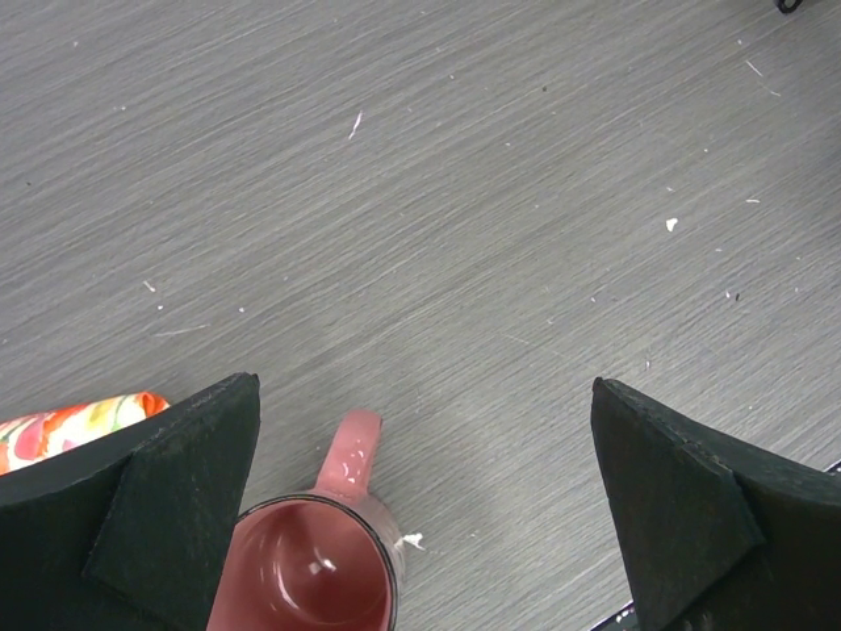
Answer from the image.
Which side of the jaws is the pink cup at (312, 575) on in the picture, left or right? left
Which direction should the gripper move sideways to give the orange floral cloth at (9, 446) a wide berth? right
